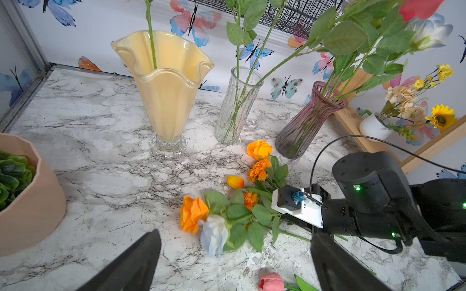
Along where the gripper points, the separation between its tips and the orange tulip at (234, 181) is 0.25 m.
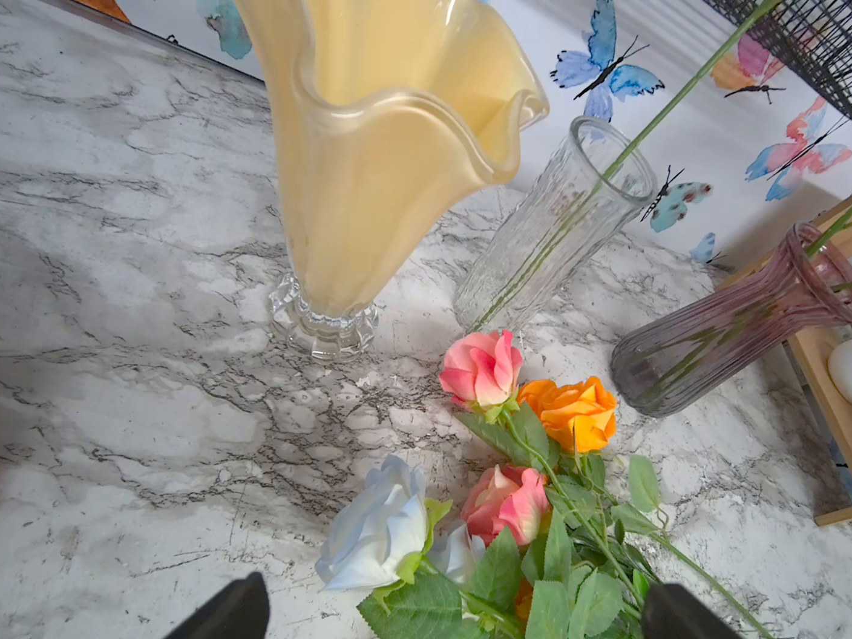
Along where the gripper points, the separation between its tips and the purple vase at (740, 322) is 0.29 m.
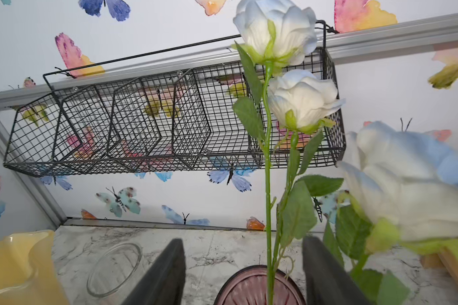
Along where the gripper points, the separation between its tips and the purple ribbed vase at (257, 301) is 0.08 m.
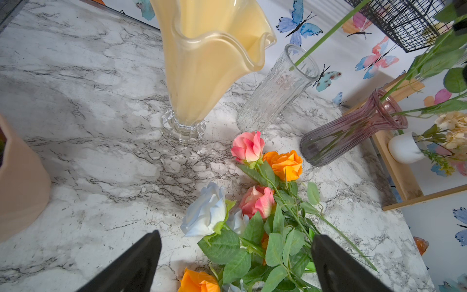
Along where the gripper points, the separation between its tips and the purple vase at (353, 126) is 0.28 m.
